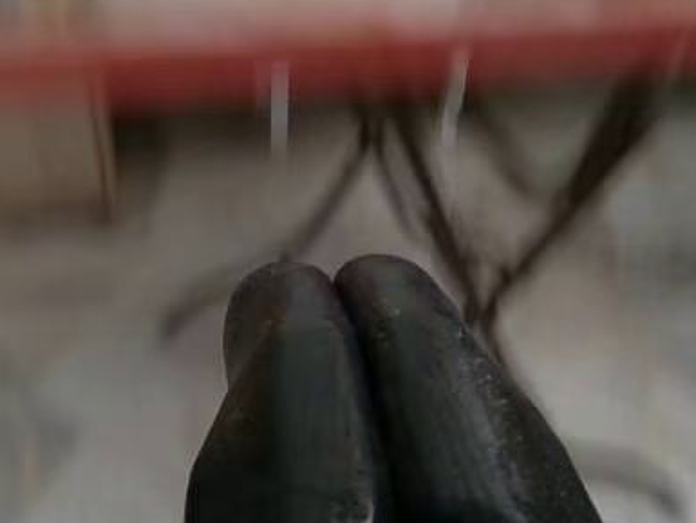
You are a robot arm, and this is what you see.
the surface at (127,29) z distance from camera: 214 millimetres
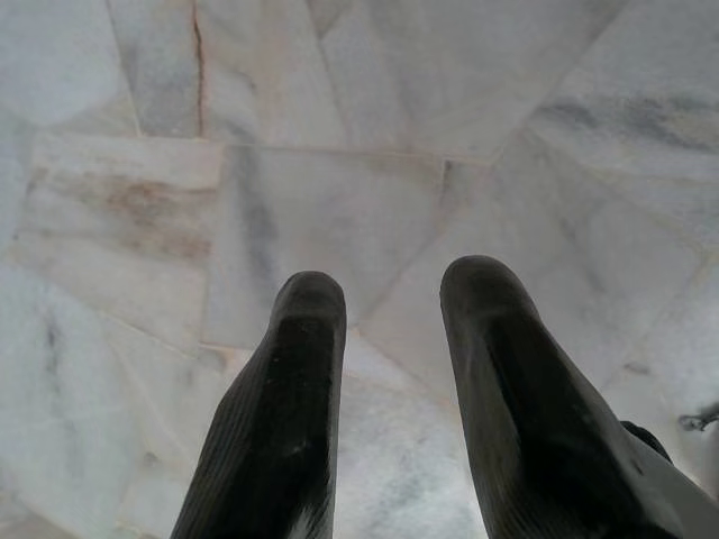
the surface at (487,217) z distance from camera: 644 millimetres
